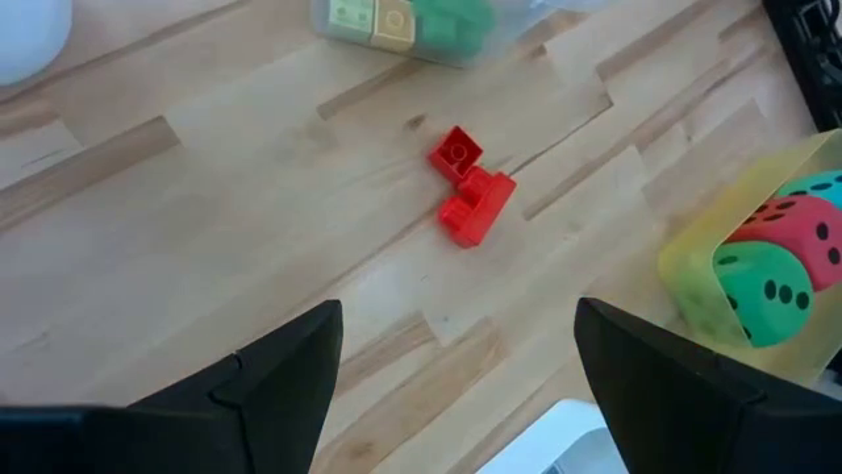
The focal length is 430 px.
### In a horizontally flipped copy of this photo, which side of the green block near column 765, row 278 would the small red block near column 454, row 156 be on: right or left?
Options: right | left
right

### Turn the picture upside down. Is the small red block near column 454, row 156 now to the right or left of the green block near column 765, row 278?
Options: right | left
right

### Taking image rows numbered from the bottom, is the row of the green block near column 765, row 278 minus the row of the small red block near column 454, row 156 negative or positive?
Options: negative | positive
negative

